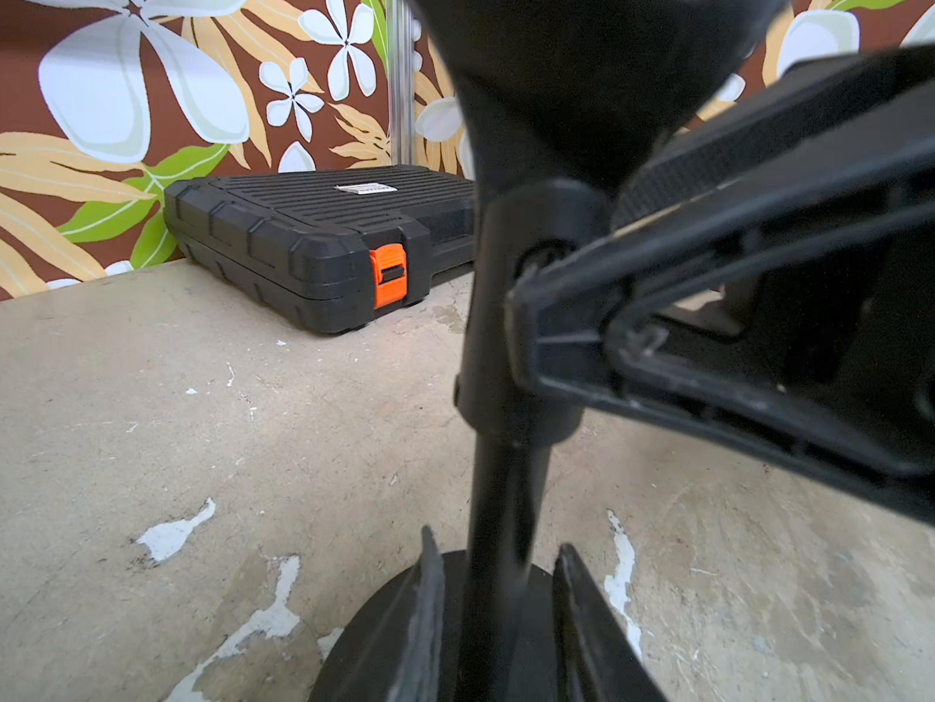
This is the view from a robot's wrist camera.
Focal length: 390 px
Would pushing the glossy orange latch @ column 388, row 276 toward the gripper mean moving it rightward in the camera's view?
yes
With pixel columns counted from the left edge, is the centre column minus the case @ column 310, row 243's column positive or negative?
positive
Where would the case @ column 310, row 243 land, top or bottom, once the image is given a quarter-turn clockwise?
top
